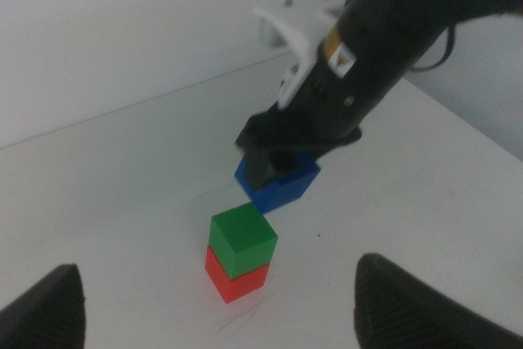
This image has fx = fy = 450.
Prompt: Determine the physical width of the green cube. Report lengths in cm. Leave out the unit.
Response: 6.7

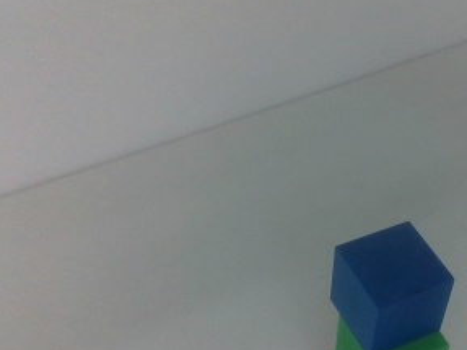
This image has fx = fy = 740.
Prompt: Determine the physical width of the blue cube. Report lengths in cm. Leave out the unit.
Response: 6.7

